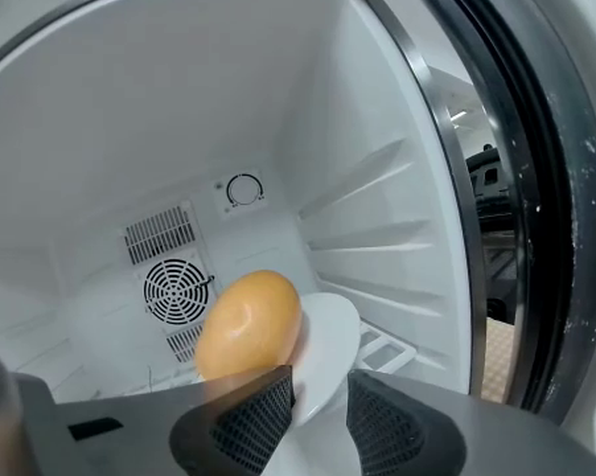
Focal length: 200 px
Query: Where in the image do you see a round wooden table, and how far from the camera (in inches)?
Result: I can't find the round wooden table in this picture.
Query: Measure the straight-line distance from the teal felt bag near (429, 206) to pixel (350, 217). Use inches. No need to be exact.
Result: This image doesn't seem to have a teal felt bag in it.
Query: Locate an orange with one point.
Result: (246, 324)
